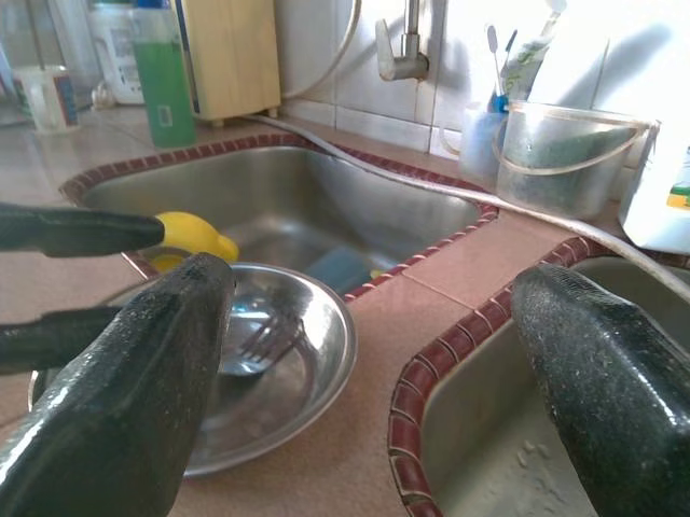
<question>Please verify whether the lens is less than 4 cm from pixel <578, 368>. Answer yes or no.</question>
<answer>No</answer>
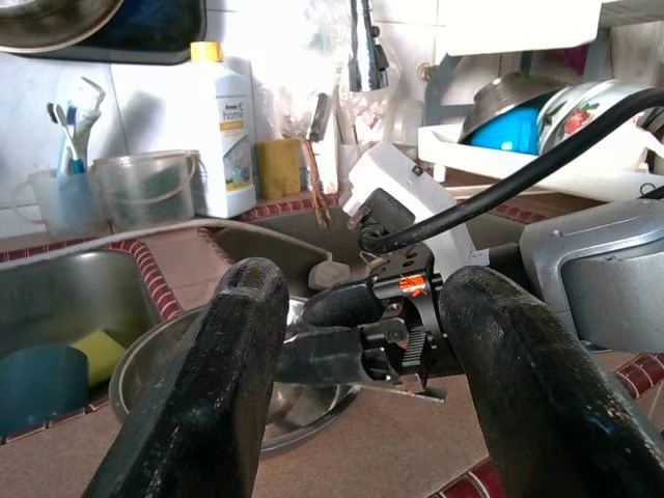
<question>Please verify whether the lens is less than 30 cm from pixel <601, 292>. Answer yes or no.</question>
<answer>Yes</answer>
